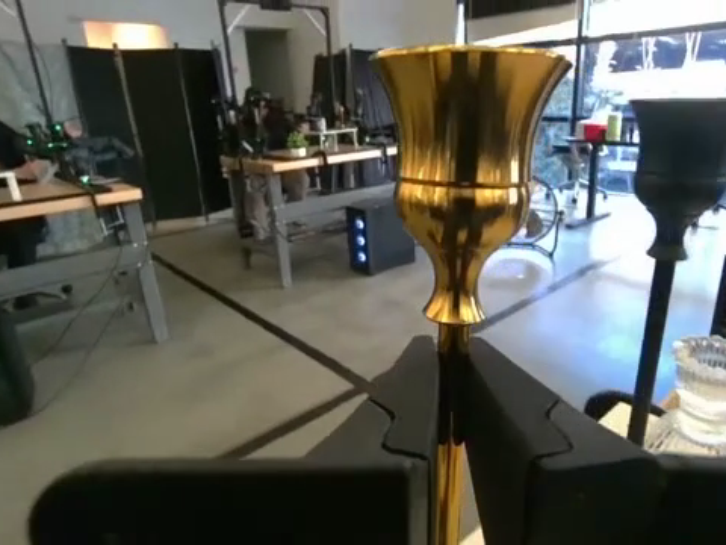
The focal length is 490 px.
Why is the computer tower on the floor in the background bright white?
The tower on the floor is actually black, with a few glowing lights on its front.
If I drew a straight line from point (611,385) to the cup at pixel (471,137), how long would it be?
2.35 m
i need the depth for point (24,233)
2.85 m
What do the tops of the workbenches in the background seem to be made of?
They seem to be made of wood.
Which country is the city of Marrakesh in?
Marrakesh is in Morocco.
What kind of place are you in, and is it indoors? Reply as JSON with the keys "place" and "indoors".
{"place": "workshop or lab", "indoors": true}
